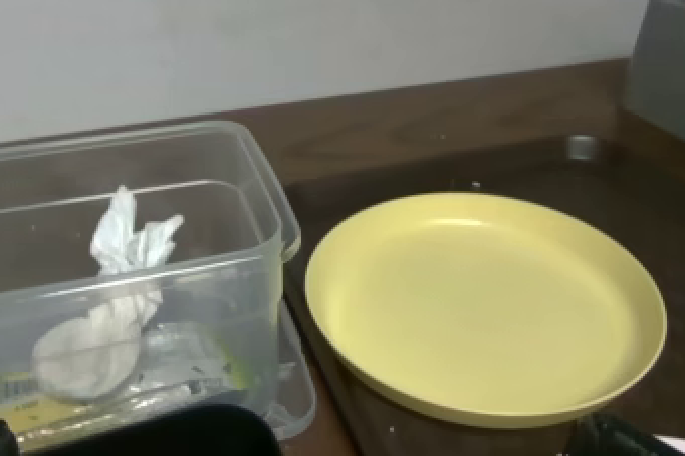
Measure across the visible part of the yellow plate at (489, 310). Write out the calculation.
Physical span ≈ 17.9 cm
Opposite edges: (308, 275), (661, 346)
Apparent span = sqrt((661 - 308)^2 + (346 - 275)^2) = 360 px
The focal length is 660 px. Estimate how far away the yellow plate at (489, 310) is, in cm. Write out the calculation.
Depth = focal length * physical span / apparent span = 660 * 17.9 / 360 = 32.8 cm
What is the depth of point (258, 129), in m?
0.57
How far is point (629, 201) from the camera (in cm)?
44.8
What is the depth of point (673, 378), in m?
0.31
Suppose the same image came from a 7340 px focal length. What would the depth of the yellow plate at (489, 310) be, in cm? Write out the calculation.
Depth = focal length * physical span / apparent span = 7340 * 17.9 / 360 = 365.0 cm
